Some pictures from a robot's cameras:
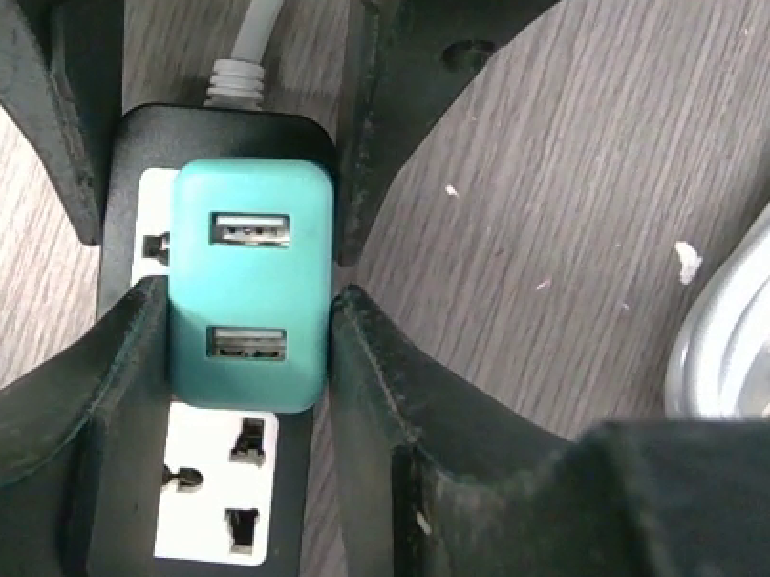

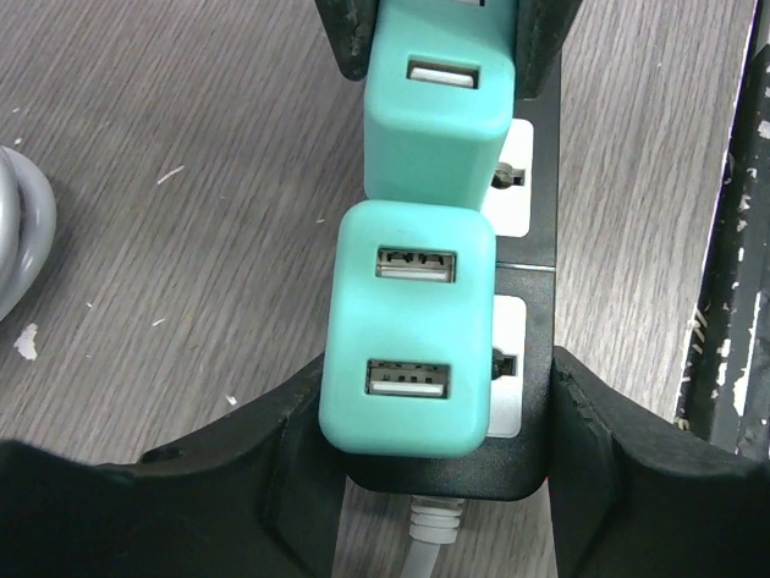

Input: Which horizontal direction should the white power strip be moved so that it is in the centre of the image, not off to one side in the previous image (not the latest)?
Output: Right
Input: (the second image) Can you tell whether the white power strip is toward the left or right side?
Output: Right
